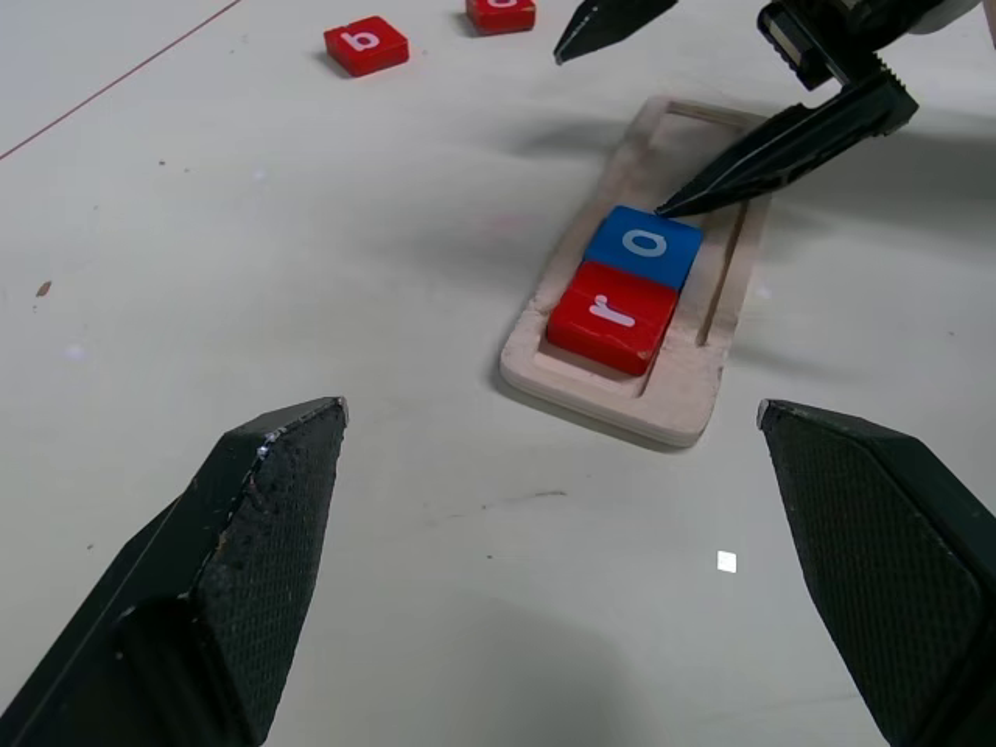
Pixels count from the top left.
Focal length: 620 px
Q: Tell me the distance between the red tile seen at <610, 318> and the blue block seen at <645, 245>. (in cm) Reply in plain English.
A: Straight-line distance, the red tile seen at <610, 318> to the blue block seen at <645, 245>: 3.8 centimeters.
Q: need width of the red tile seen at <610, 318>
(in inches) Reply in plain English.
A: Width-wise, the red tile seen at <610, 318> comes in at 1.2 inches.
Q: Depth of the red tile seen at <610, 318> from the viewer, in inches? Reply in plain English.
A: Seen from the camera, the red tile seen at <610, 318> lies at a depth of 7.0 inches.
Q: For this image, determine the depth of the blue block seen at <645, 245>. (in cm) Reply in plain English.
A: The camera sees the blue block seen at <645, 245> at a depth of 20.1 centimeters.
